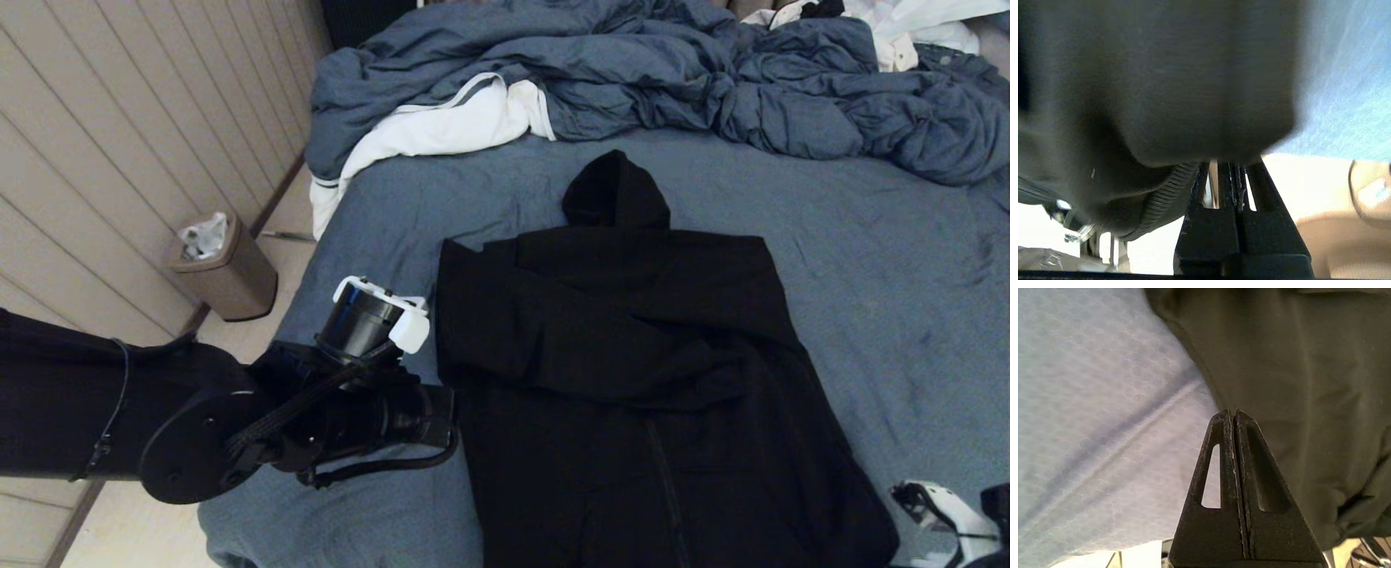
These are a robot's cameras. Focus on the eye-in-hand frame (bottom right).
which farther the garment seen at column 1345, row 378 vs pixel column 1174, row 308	the garment seen at column 1345, row 378
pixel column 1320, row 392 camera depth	224 mm
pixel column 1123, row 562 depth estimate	628 mm
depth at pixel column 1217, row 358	187 mm
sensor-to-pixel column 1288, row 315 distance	192 mm
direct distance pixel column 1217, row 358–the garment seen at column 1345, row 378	109 mm
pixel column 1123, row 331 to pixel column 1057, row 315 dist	38 mm
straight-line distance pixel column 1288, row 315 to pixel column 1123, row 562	615 mm
